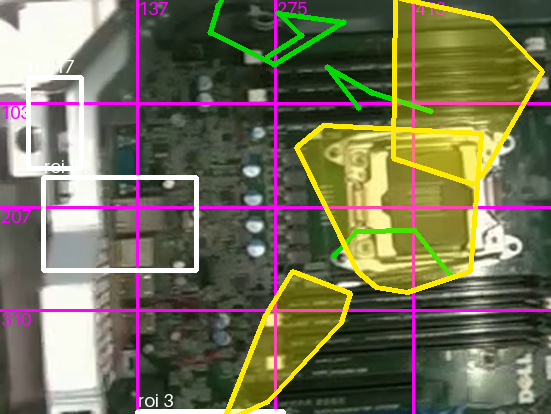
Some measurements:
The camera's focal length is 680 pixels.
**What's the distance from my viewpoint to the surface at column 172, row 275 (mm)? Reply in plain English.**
The camera is 355 millimeters from the surface at column 172, row 275.

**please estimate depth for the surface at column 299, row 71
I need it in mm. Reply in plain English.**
Estimated at 356 millimeters.

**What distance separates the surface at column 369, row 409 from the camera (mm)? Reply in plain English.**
It's about 365 millimeters away.

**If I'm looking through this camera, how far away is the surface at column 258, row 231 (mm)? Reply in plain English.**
354 millimeters or so.

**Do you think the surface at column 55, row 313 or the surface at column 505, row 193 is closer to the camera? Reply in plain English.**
Going with the surface at column 55, row 313.

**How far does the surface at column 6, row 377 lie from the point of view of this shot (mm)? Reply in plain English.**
The surface at column 6, row 377 sits about 332 millimeters away.

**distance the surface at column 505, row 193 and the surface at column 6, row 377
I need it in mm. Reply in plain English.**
277 millimeters or so.

